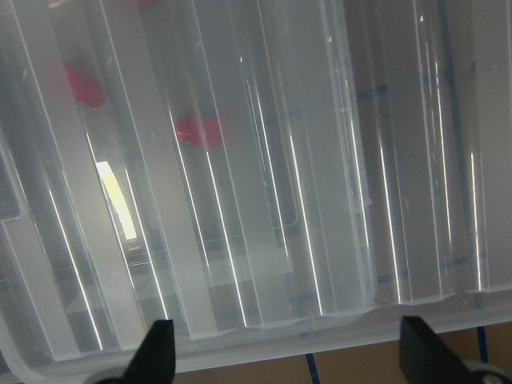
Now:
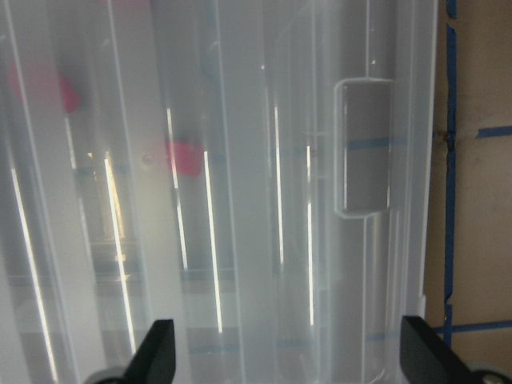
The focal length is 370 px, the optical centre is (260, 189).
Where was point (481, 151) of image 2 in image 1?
[479, 83]
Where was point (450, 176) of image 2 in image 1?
[454, 111]
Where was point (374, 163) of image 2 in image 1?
[382, 110]
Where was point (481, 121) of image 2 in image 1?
[475, 55]
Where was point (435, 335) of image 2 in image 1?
on the gripper
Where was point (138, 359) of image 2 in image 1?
on the gripper
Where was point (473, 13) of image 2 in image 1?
out of view
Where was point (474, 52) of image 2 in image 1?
out of view
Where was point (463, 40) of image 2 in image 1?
out of view
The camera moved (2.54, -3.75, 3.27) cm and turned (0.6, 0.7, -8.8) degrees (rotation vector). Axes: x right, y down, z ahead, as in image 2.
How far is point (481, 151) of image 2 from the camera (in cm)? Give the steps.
Match in image 1: (479, 83)
Lens distortion: small
With the camera's turn undone = (479, 83) rotated by (-0.6, -0.7, 8.8) degrees = (486, 122)
Disparity in y = 122 - 151 = -29 px
Pixels from centre = 122 - 189 = -67 px
Depth = (focal length * move down - pixels from centre * move ahead) / disparity = (370 * (-3.75) - (-67) * 3.27) / (-29) = (-1387.5 - (-219.09)) / (-29) = -1168.41 / (-29) = 40.3 cm
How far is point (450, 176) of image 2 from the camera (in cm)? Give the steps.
Match in image 1: (454, 111)
Lens distortion: small
With the camera's turn undone = (454, 111) rotated by (-0.6, -0.7, 8.8) degrees = (457, 145)
Disparity in y = 145 - 176 = -31 px
Pixels from centre = 145 - 189 = -44 px
Depth = (focal length * move down - pixels from centre * move ahead) / disparity = (370 * (-3.75) - (-44) * 3.27) / (-31) = (-1387.5 - (-143.88)) / (-31) = -1243.62 / (-31) = 40.1 cm
